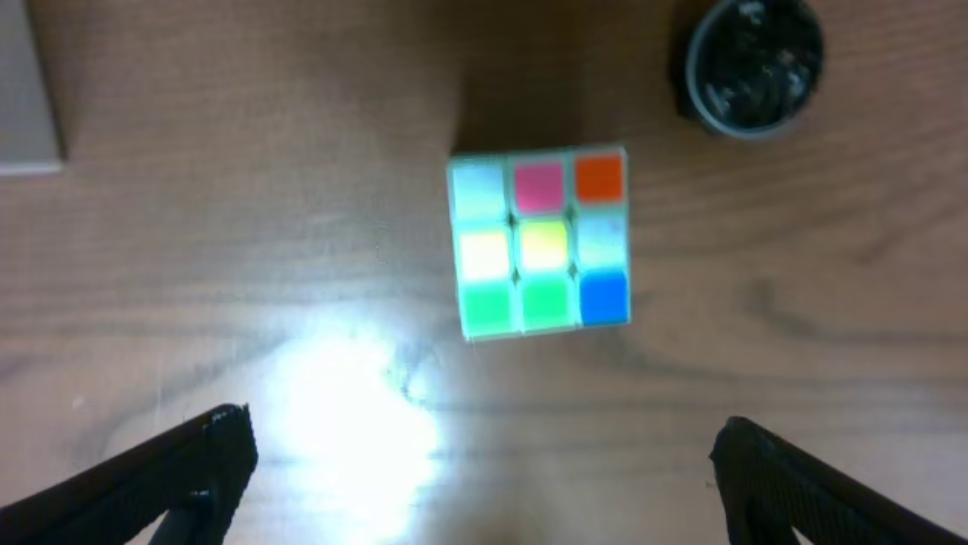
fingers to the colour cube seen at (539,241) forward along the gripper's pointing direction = 2.8 inches.
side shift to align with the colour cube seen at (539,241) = Right: 0.7 inches.
